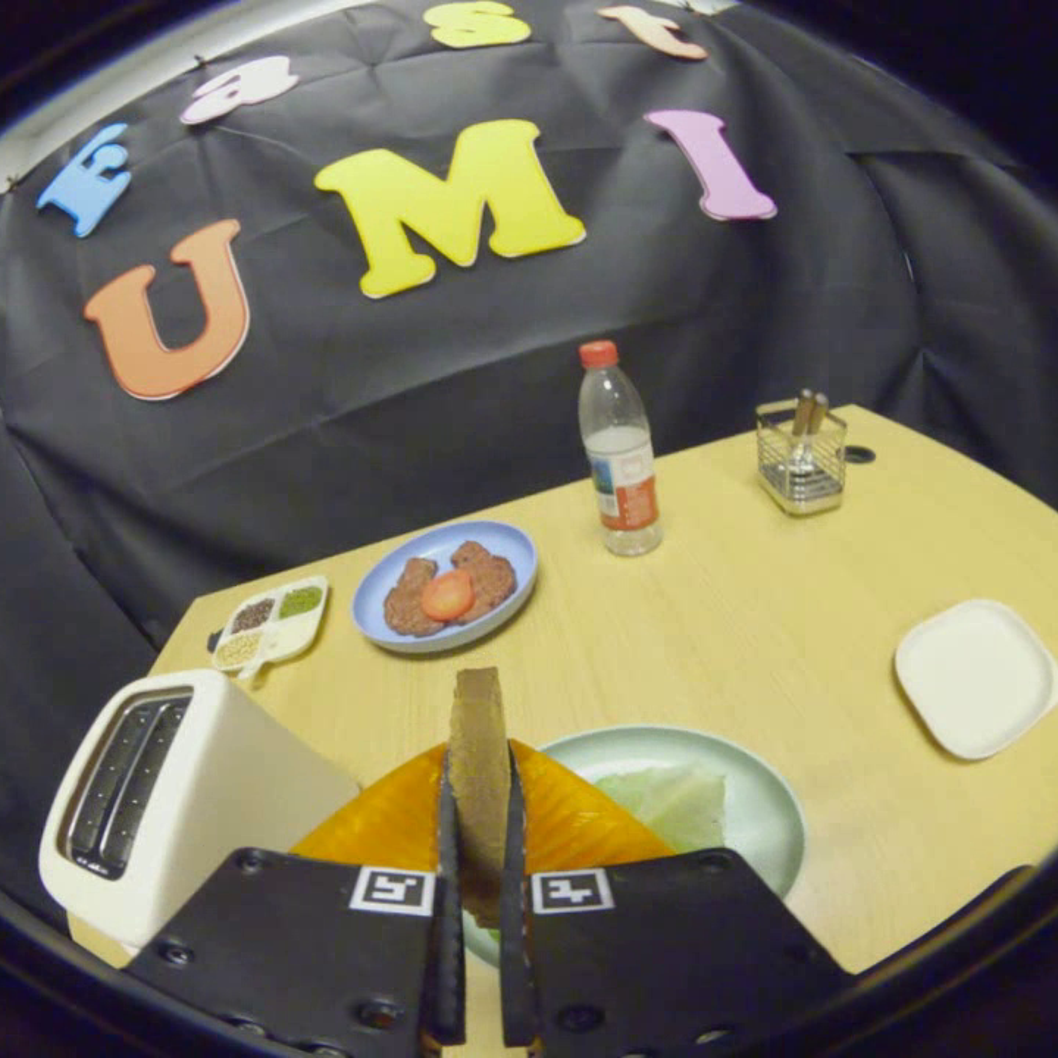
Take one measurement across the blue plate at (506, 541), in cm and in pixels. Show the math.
True size ≈ 21.2 cm
Edges: (358, 629), (534, 547)
Size in pixels = √((534 − 358)² + (629 − 547)²) = 194 px
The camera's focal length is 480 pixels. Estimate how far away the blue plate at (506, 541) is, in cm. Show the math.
Depth = focal length × true size / size in pixels = 480 × 21.2 / 194 = 52.5 cm
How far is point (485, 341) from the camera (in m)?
0.67
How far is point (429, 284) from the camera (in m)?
0.62
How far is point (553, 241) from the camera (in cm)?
59.2
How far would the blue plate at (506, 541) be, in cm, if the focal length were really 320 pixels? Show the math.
Depth = focal length × true size / size in pixels = 320 × 21.2 / 194 = 35.0 cm
